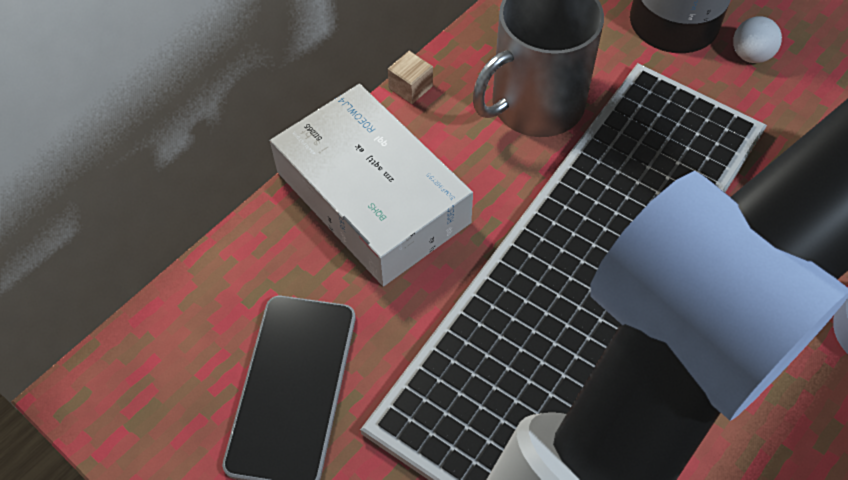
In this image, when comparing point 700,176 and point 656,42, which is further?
point 656,42

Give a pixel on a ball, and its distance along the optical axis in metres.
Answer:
(757, 39), 0.864 metres

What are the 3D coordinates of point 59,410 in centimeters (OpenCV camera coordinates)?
(-27.9, 13.1, 72.2)

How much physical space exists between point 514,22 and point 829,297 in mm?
604

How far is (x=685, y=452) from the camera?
0.971 ft

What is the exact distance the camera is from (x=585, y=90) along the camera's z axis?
826mm

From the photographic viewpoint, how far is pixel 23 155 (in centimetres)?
104.5

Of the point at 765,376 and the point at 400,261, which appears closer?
the point at 765,376

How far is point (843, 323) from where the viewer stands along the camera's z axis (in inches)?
28.76

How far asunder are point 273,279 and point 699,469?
0.365 metres

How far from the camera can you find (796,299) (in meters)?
0.266

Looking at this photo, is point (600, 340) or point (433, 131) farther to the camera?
point (433, 131)

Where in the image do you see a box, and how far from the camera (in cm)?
[372, 183], 77.1 cm

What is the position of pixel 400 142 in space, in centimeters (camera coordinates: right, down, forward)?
(-2.0, -8.2, 79.2)

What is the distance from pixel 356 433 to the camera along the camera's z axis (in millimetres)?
711

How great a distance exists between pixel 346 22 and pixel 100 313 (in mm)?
549

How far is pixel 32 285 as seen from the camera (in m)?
1.184

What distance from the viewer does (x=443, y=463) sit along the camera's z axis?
68.4cm

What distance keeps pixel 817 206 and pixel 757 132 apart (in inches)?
23.37
